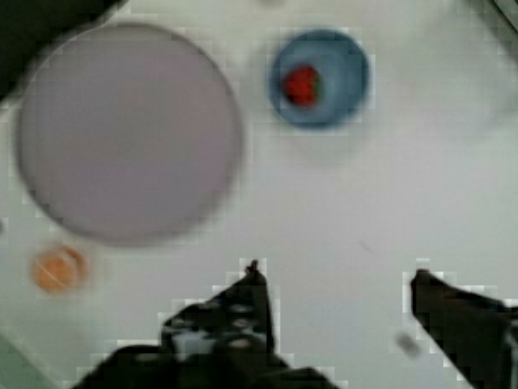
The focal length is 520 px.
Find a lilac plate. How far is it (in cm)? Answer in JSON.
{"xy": [128, 131], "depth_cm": 55.2}
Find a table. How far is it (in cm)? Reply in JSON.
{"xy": [415, 204], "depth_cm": 55.8}
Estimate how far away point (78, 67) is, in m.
0.547
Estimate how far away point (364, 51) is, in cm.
56.1
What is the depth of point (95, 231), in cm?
55.4
